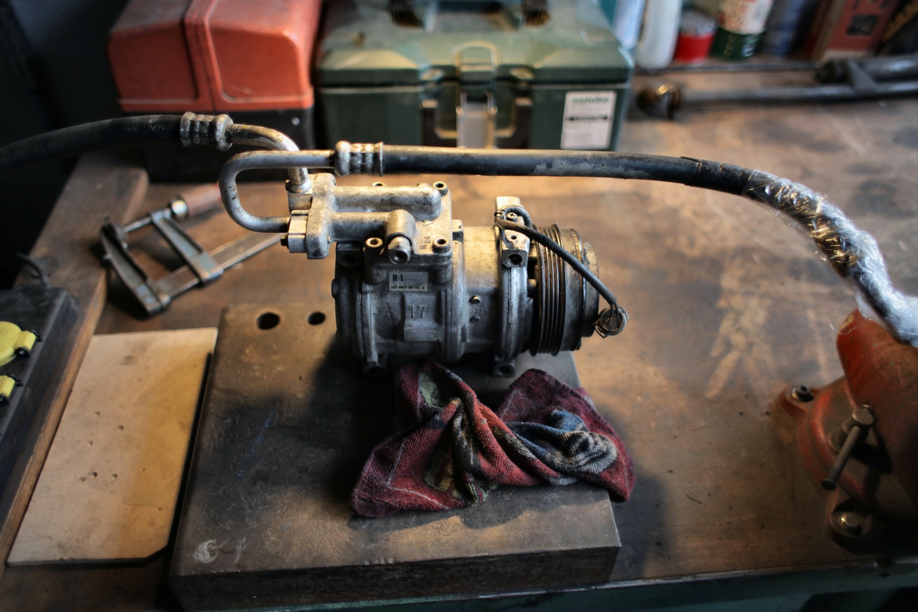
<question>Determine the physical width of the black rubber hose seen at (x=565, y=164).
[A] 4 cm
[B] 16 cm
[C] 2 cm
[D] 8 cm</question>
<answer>C</answer>
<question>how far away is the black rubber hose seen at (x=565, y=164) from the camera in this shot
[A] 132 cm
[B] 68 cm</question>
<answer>B</answer>
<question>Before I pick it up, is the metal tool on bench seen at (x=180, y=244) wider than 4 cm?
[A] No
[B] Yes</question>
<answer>B</answer>
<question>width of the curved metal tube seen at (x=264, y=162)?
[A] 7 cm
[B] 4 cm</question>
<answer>A</answer>
